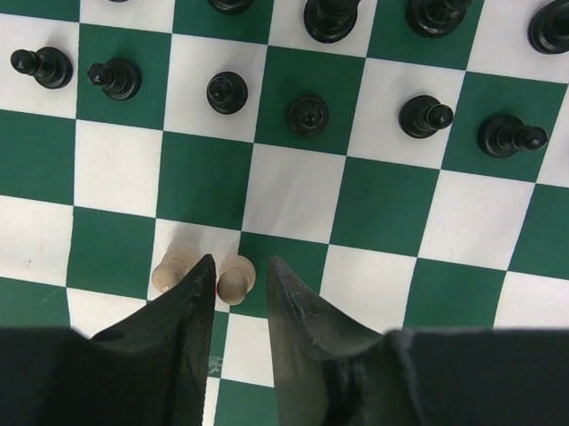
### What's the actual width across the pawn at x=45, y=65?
14 millimeters

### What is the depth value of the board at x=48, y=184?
167 millimeters

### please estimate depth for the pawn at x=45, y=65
146 millimeters

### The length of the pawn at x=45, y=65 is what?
21 millimeters

